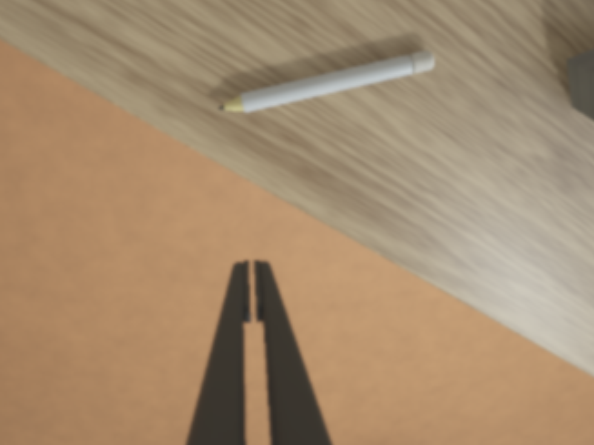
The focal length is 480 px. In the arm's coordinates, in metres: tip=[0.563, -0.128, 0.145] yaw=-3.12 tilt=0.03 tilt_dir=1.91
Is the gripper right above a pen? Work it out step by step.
Pen: at (331, 82)
Spot straight below the gripper: (241, 83)
Gap right in the picture ≈ 0.040 m
Gap up in the picture ≈ 0.002 m
Picture right, in the arm's axes = (cos(yaw), sin(yaw)) = (cos(-3.12), sin(-3.12)) = (-1.000, -0.022)
Picture up, in the arm's axes = (-sin(yaw), cos(yaw)) = (0.022, -1.000)
Move = gap right * picture right + gap up * picture up = 0.040 * (-1.000, -0.022) + 0.002 * (0.022, -1.000) = (-0.040, -0.003) m
Target = tip + move = (0.563, -0.128) + (-0.040, -0.003) = (0.523, -0.131) m
Length of the move = sqrt((-0.040)^2 + (-0.003)^2) = 0.040 m
Lined up (within 0.02 m)? 0.040 >= 0.02, so no
